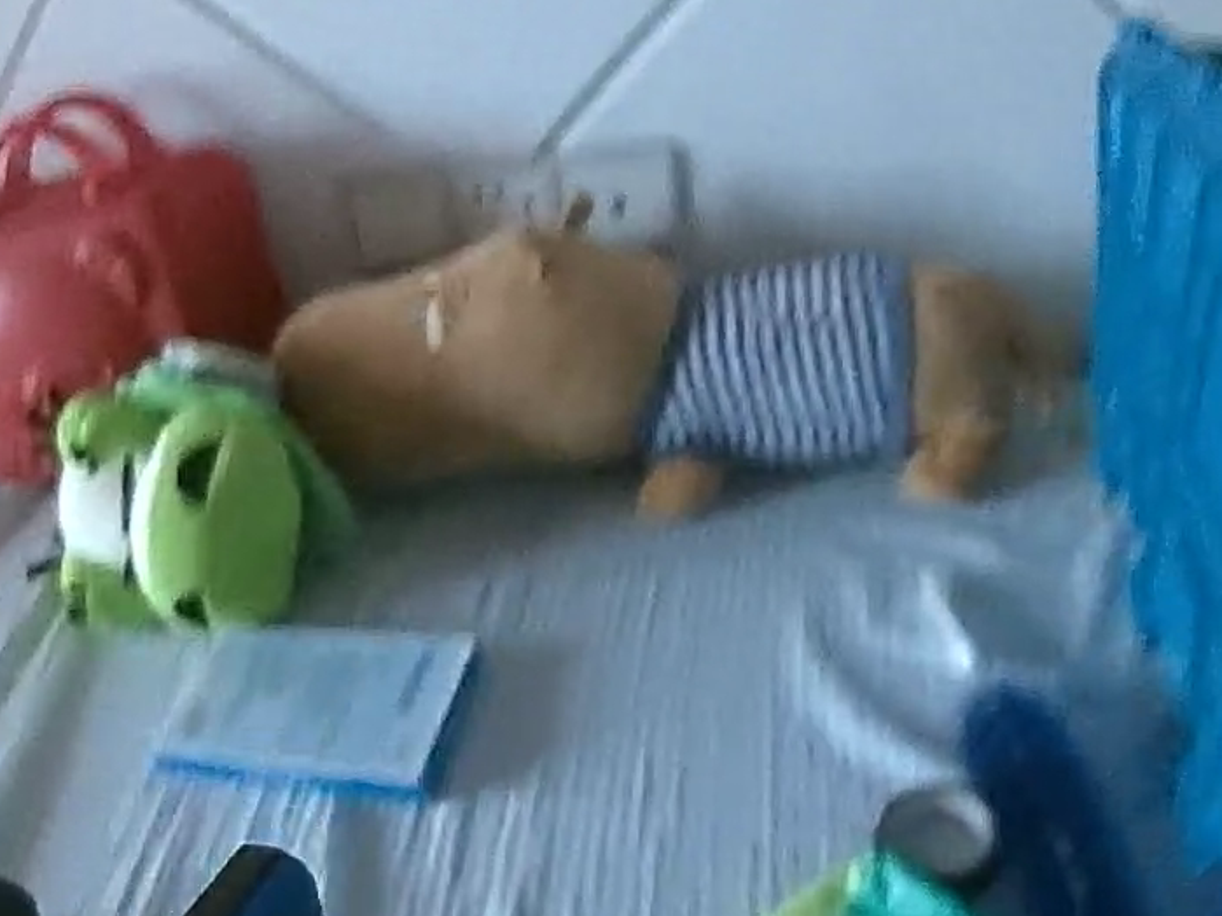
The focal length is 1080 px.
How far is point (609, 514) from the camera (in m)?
0.656
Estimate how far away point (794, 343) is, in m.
0.615
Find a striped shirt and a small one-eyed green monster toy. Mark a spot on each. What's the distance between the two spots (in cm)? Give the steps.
Striped shirt: at (792, 367), depth ≈ 61.6 cm
Small one-eyed green monster toy: at (200, 502), depth ≈ 52.8 cm
Gap across the image ≈ 33.0 cm
Depth gap = 61.6 - 52.8 = 8.8 cm
Straight-line distance = √(gap across the image² + depth gap²) = √(33.0² + 8.8²) = 34.2 cm
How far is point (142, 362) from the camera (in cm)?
63.8
